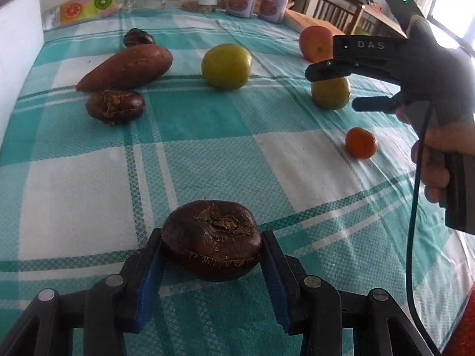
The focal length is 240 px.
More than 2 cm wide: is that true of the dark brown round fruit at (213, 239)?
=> Yes
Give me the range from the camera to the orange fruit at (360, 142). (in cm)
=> 18.6 cm
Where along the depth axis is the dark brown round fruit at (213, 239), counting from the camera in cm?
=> 9.6 cm
